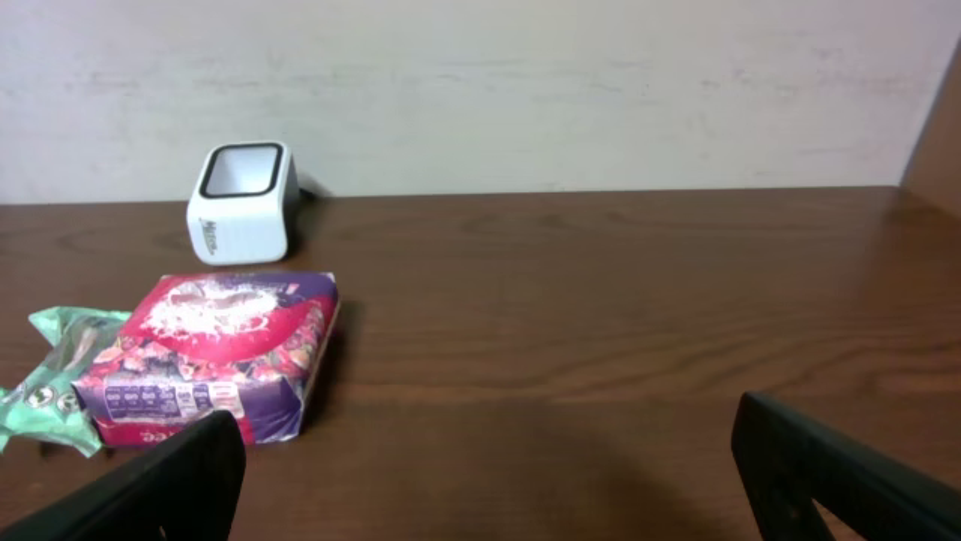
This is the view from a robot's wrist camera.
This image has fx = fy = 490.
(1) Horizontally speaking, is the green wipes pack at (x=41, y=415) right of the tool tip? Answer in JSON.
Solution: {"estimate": false}
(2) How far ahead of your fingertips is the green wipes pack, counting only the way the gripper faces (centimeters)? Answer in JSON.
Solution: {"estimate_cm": 13.9}
